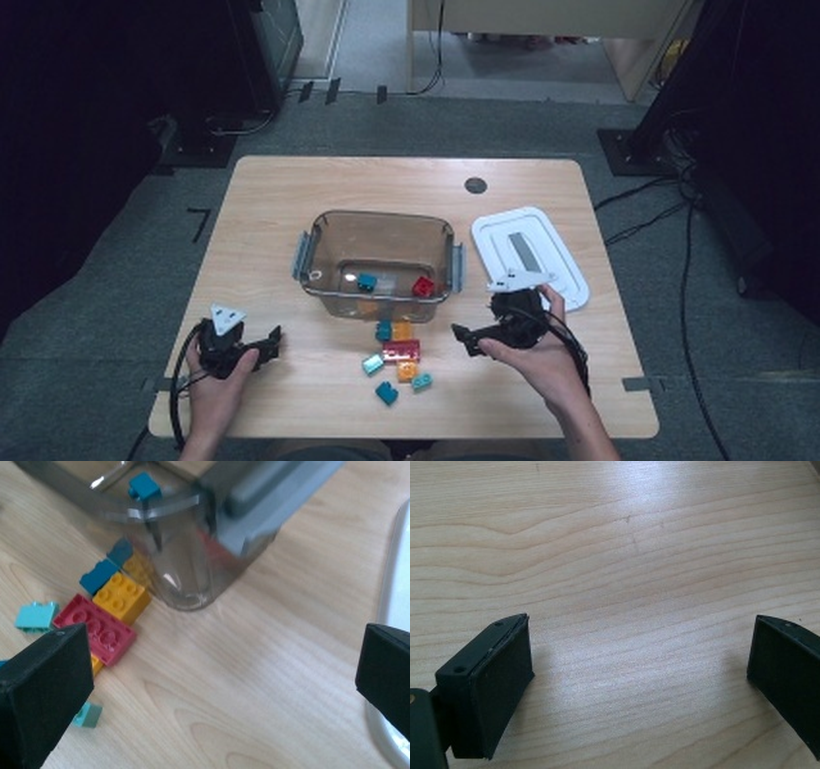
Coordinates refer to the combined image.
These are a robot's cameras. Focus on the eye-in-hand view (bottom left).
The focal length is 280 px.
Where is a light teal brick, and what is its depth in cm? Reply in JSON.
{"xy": [37, 615], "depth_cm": 22.3}
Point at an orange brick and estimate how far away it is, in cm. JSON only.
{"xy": [122, 597], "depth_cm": 21.6}
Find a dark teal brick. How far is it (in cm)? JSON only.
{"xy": [99, 574], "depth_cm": 23.3}
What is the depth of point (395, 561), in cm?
21.4
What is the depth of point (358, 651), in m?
0.20
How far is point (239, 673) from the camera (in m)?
0.20
